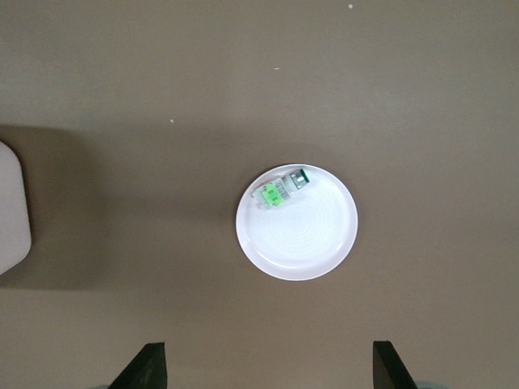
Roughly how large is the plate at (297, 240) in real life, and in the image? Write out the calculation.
True size ≈ 18.7 cm
Edge pixels: (236, 222), (357, 222)
Size in the image = 357 - 236 = 121 px
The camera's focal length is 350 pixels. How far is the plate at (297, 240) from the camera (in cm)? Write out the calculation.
Depth = focal length · true size / size in the image = 350 · 18.7 / 121 = 54.1 cm
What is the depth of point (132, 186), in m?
0.53
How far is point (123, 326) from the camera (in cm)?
59.3
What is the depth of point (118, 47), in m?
0.48
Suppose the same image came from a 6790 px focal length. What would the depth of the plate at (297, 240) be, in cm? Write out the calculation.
Depth = focal length · true size / size in the image = 6790 · 18.7 / 121 = 1049.4 cm
